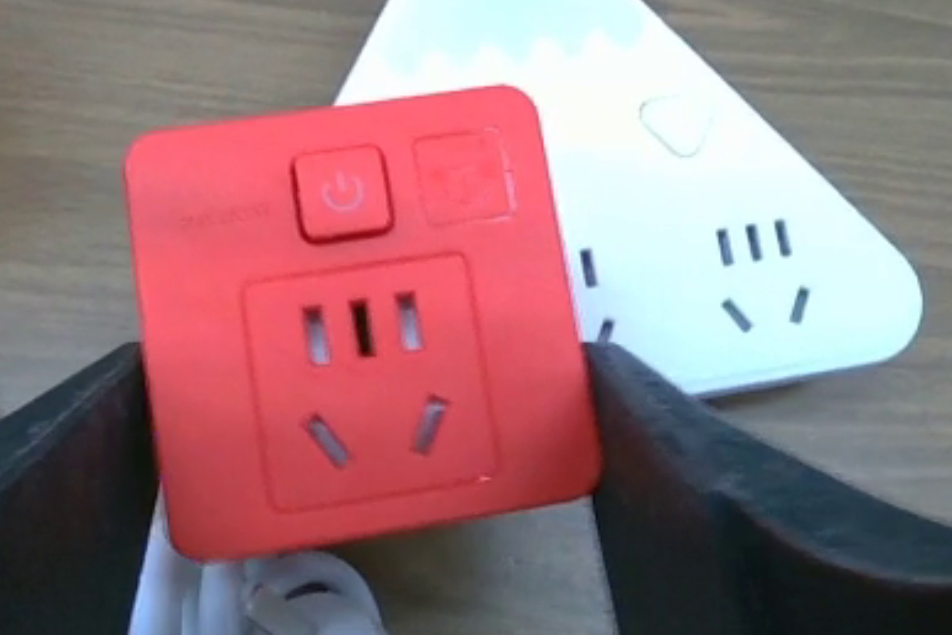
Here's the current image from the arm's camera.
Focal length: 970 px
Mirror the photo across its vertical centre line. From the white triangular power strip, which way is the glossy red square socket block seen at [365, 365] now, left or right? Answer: Right.
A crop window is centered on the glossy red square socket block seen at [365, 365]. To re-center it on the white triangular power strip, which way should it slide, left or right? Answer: Right.
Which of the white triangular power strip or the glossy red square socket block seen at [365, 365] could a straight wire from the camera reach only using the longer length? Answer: The white triangular power strip.
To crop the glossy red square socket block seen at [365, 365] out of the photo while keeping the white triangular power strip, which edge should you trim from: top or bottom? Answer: Bottom.
